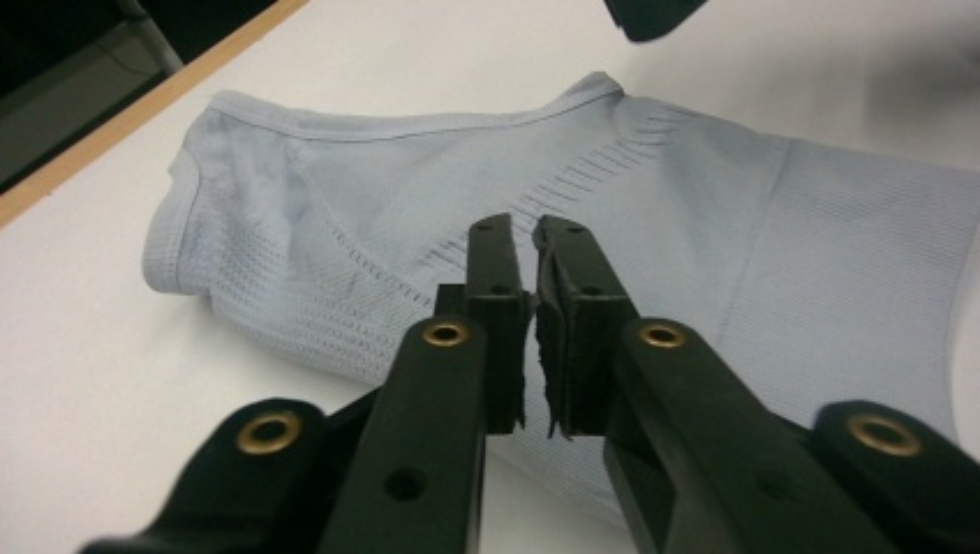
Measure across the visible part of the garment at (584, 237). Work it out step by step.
Real span ≈ 29.0 cm
Edge pixels: (168, 198), (959, 273)
Span in pixels = √((959 - 168)² + (273 - 198)²) = 795 px
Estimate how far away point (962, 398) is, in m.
0.141
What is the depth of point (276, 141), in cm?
23.7
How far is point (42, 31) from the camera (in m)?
1.340
